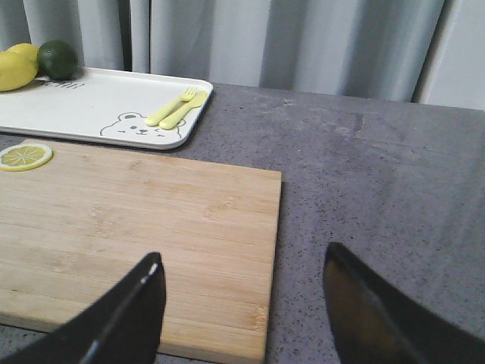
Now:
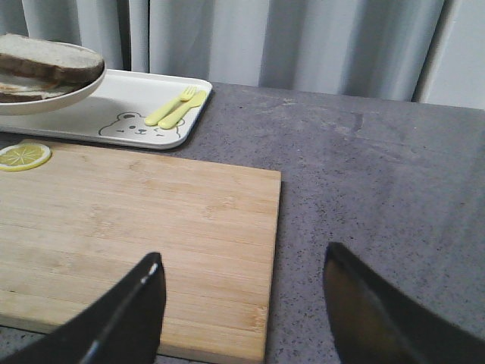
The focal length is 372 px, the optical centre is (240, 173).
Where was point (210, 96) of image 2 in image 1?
[210, 97]
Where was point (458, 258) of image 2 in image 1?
[457, 258]
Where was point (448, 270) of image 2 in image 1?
[447, 270]
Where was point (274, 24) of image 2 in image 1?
[275, 25]
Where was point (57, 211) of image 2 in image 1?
[58, 210]
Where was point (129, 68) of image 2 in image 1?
[130, 69]
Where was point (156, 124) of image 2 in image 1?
[157, 125]
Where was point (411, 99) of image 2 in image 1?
[411, 100]
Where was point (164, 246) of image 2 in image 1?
[166, 246]
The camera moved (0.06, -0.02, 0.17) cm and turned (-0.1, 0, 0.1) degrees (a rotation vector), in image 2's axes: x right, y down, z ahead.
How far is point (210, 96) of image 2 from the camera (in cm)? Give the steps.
Same point in image 1: (210, 97)
Lens distortion: small
Corrected for the turn = (210, 97) rotated by (0.1, 0, -0.1) degrees = (210, 96)
Disparity in x = 210 − 210 = 0 px, too small to triangulate
Depth ≈ 67.3 cm
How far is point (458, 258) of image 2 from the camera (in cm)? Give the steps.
Same point in image 1: (457, 258)
Lens distortion: small
Corrected for the turn = (457, 258) rotated by (0.1, 0, -0.1) degrees = (457, 257)
Disparity in x = 457 − 458 = -1 px, too small to triangulate
Depth ≈ 36.2 cm
